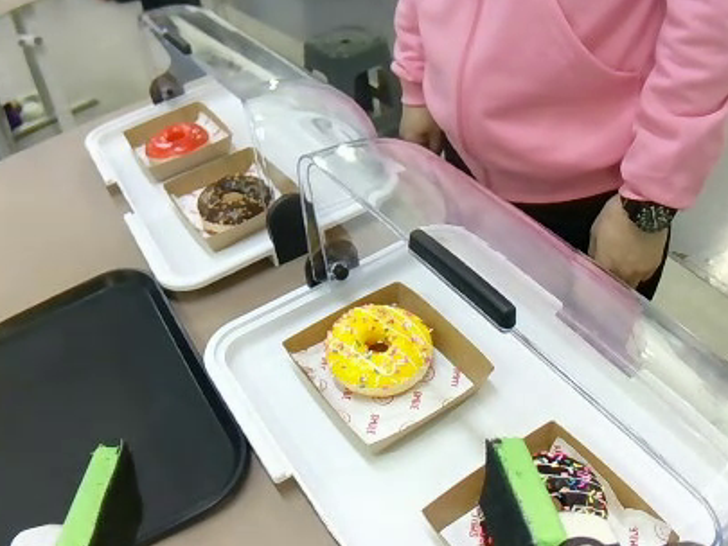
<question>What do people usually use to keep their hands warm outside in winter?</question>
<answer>Gloves or mittens</answer>
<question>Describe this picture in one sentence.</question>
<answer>Donuts in cardboard trays sit on white trays with clear lids, next to a black tray, while a person in a pink top stands behind the table.</answer>
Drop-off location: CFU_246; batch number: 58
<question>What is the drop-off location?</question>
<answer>CFU_246</answer>
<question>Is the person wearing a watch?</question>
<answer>Yes, a dark one</answer>
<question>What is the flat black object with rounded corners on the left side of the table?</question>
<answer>A black tray</answer>
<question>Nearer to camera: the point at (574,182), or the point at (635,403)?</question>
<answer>Between the point at (574,182) and the point at (635,403), the one that comes first in depth is the point at (635,403).</answer>
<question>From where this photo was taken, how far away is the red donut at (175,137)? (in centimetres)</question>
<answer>Along the camera's viewing axis, the red donut at (175,137) is 83.4 cm out.</answer>
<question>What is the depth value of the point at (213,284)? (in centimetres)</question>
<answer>The estimated depth of the point at (213,284) from the camera is 69.4 cm.</answer>
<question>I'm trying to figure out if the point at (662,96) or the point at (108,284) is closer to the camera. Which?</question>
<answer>The nearer to the camera, of the point at (662,96) and the point at (108,284), is the point at (662,96).</answer>
